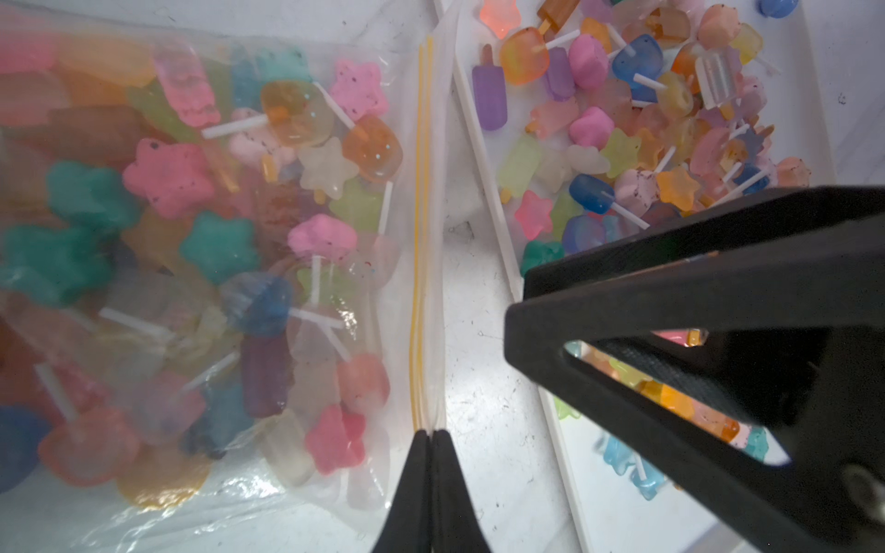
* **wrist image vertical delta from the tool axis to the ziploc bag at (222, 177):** 2.7 inches up.
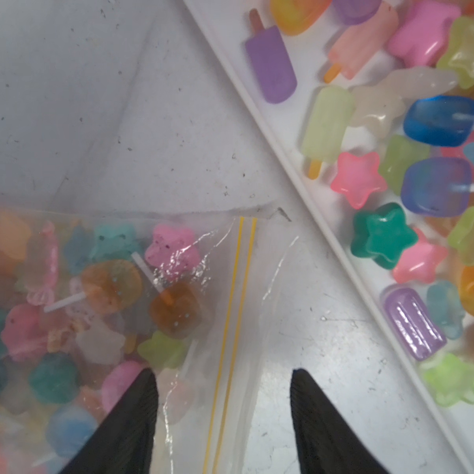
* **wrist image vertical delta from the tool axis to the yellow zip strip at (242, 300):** 0.2 inches up.
